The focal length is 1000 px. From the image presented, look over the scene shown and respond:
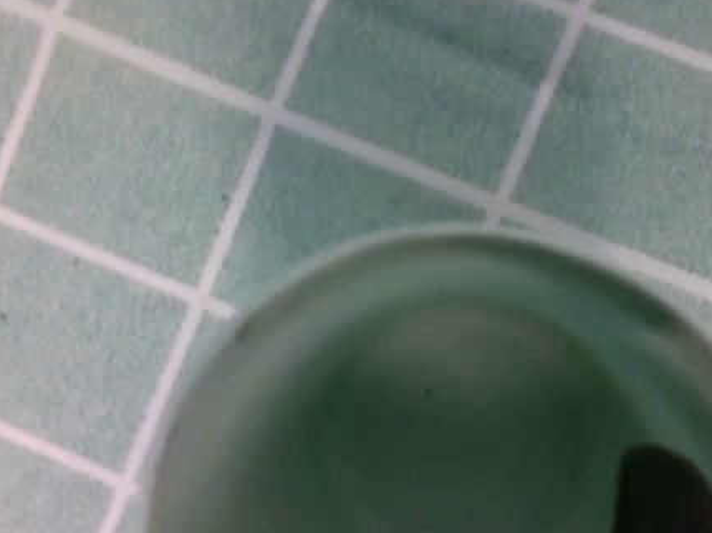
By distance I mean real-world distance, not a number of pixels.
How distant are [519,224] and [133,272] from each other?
0.274 feet

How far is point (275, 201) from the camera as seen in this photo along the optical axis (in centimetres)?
21.6

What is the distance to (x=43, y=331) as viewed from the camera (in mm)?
221

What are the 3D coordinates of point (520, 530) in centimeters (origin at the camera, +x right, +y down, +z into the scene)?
(3.4, 5.4, 20.8)

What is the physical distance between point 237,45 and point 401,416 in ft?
0.285

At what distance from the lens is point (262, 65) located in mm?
217

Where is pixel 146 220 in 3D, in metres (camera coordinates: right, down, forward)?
(-0.045, -0.010, 0.219)

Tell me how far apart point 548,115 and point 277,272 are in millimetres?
67

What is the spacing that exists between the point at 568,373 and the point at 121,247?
0.324 feet

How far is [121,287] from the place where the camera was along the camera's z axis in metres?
0.219

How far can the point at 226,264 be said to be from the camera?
217mm

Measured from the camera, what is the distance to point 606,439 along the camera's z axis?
0.663ft

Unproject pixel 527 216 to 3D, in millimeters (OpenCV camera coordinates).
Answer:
(36, -11, 211)

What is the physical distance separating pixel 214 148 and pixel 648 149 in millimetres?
92

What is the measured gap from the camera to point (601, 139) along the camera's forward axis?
209mm

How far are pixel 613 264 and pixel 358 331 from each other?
0.055 meters

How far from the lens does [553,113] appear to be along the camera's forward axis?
210 millimetres

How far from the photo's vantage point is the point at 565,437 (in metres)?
0.206
